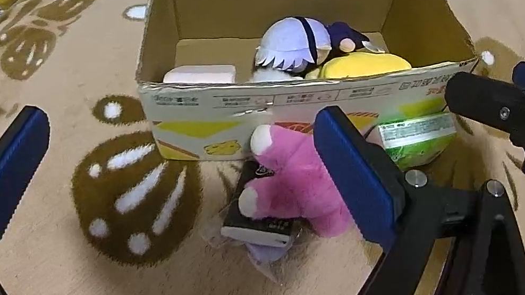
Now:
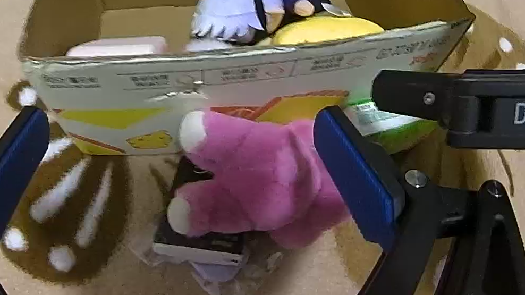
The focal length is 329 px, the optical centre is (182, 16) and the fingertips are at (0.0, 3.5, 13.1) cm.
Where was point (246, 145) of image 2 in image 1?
[300, 151]
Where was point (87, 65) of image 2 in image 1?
[193, 89]
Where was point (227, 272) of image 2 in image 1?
[276, 253]
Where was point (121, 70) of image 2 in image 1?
[217, 94]
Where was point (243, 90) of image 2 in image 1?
[300, 110]
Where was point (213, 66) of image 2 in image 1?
[282, 92]
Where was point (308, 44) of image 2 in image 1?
[349, 79]
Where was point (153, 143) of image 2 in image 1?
[224, 150]
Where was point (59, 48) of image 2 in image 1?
[157, 73]
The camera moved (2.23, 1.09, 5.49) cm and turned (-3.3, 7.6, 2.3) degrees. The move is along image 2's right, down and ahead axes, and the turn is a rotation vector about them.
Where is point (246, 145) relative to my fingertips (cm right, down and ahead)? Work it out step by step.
Match in image 1: (300, 151)
Lens distortion: too large to triangulate
Estimated depth ≈ 13.6 cm
Right of the camera ≈ 2.9 cm
Down from the camera ≈ 5.7 cm
Offset = (right, down, depth) - fingertips = (2.9, 5.7, 13.6) - (0.0, 3.5, 13.1) = (2.9, 2.2, 0.5) cm
Is that point where the fingertips would close? no
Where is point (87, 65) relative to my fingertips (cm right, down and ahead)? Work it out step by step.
Match in image 1: (193, 89)
Lens distortion: small
Corrected for the turn = (193, 89) rotated by (3.3, -7.6, -2.3) degrees = (152, 70)
Shift in x = 152 - 87 = 65 px
Pixels from centre = 152 - 182 = -30 px
Depth = (focal length × move right - pixels from centre × move ahead) / shift = (329 × 2.23 - (-30) × 5.49) / 65 = (733.67 - (-164.7)) / 65 = 898.37 / 65 = 13.8 cm
Right of the camera = (x - centre x) × depth / focal length = (87 - 182) × 13.8 / 329 = -4.0 cm
Down from the camera = (y - centre y) × depth / focal length = (65 - 16) × 13.8 / 329 = 2.1 cm
Offset = (right, down, depth) - fingertips = (-4.0, 2.1, 13.8) - (0.0, 3.5, 13.1) = (-4.0, -1.4, 0.7) cm
Is that point where the fingertips would close? maybe
